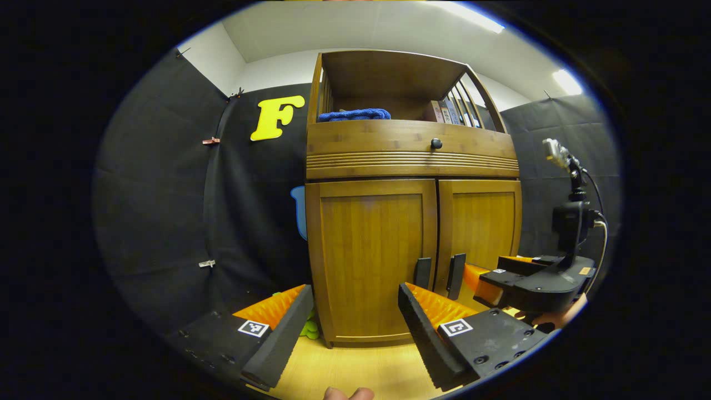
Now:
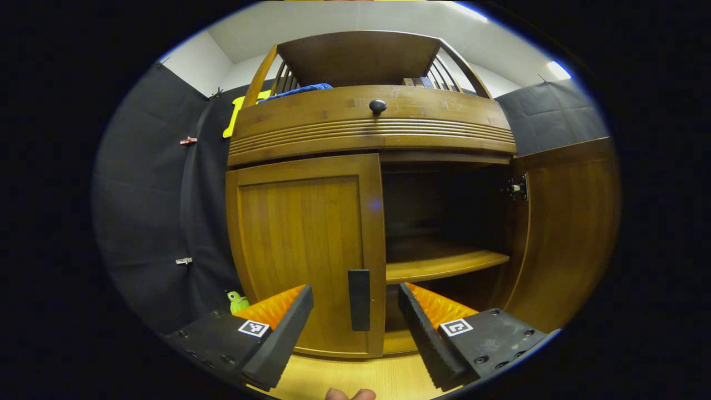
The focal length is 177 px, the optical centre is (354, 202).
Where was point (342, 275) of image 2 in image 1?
[406, 265]
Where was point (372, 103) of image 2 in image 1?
[433, 141]
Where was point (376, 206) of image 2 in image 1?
[433, 216]
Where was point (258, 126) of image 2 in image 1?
[337, 146]
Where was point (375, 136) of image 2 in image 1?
[433, 166]
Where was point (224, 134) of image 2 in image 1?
[252, 137]
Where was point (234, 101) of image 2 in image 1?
[260, 104]
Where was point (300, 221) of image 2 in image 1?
[379, 227]
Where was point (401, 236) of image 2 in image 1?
hidden
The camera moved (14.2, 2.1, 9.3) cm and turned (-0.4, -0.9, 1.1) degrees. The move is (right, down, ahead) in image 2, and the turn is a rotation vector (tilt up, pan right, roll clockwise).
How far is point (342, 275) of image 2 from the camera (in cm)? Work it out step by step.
In image 1: (406, 265)
Lens distortion: too large to triangulate
Estimated depth ≈ 26.0 cm
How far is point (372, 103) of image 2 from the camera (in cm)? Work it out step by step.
In image 1: (433, 141)
Lens distortion: too large to triangulate
Estimated depth ≈ 23.5 cm
